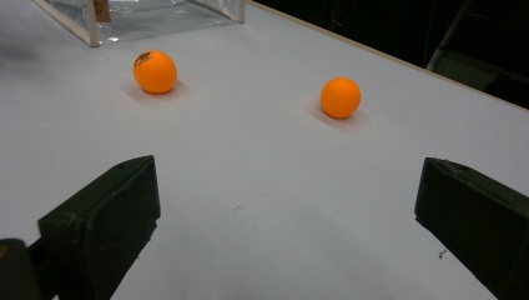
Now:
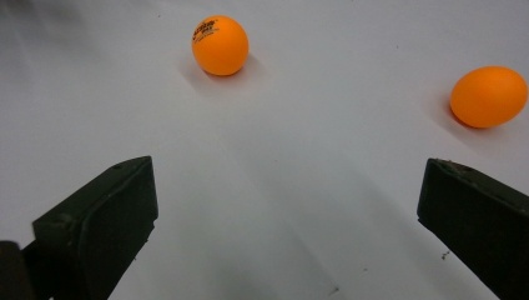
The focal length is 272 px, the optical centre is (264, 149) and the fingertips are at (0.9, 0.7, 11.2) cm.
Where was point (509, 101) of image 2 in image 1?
[353, 98]
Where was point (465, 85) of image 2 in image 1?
[327, 91]
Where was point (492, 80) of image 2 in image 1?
[341, 86]
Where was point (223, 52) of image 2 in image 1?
[157, 72]
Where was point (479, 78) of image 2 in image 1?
[334, 85]
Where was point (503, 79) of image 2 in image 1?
[346, 84]
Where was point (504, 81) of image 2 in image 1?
[347, 86]
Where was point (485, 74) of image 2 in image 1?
[337, 83]
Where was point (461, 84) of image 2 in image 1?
[324, 91]
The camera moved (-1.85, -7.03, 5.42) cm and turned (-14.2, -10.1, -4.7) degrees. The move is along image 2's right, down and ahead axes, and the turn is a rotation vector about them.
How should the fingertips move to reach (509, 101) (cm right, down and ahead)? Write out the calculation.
Match in image 1: (353, 98)
Lens distortion: small
With the camera's turn undone = (353, 98) rotated by (14.2, 10.1, 4.7) degrees = (428, 27)
Parallax in x = 428 - 509 = -81 px
Pixels from centre = 428 - 264 = 164 px
Depth = (focal length * move right - pixels from centre * move ahead) / parallax = (272 * (-1.85) - 164 * 5.42) / (-81) = (-503.2 - 888.88) / (-81) = -1392.08 / (-81) = 17.2 cm
Right of the camera: about 15.7 cm
Down from the camera: about -3.0 cm
From the fingertips = (right, down, depth) - fingertips = (15.7, -3.0, 17.2) - (0.9, 0.7, 11.2) = (14.8, -3.7, 6.0) cm
Is that point where the fingertips would close? no
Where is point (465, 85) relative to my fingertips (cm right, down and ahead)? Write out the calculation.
Match in image 1: (327, 91)
Lens distortion: small
With the camera's turn undone = (327, 91) rotated by (14.2, 10.1, 4.7) degrees = (397, 17)
Parallax in x = 397 - 465 = -68 px
Pixels from centre = 397 - 264 = 133 px
Depth = (focal length * move right - pixels from centre * move ahead) / parallax = (272 * (-1.85) - 133 * 5.42) / (-68) = (-503.2 - 720.86) / (-68) = -1224.06 / (-68) = 18.0 cm
Right of the camera: about 13.5 cm
Down from the camera: about -4.3 cm
From the fingertips = (right, down, depth) - fingertips = (13.5, -4.3, 18.0) - (0.9, 0.7, 11.2) = (12.6, -5.0, 6.8) cm
Is that point where the fingertips would close? no
